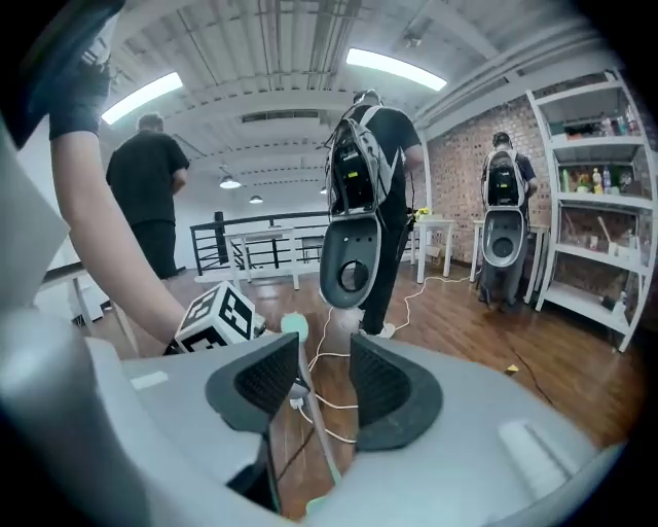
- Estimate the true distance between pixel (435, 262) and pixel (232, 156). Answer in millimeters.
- roughly 4963mm
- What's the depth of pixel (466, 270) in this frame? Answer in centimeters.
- roughly 186.1cm
